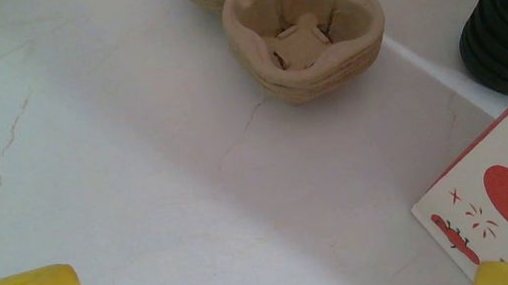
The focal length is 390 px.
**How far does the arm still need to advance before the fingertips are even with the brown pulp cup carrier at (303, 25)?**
10.5 inches

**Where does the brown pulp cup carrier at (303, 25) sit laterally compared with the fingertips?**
Right 1.0 inches

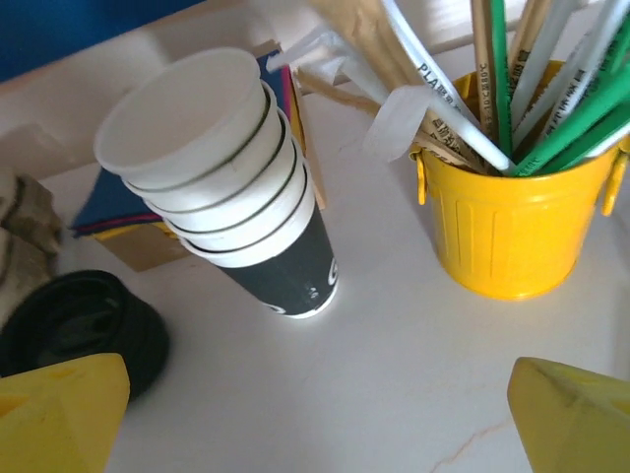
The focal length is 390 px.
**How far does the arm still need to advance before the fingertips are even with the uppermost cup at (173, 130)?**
4.8 inches

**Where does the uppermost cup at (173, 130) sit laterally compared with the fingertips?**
Left 2.8 inches

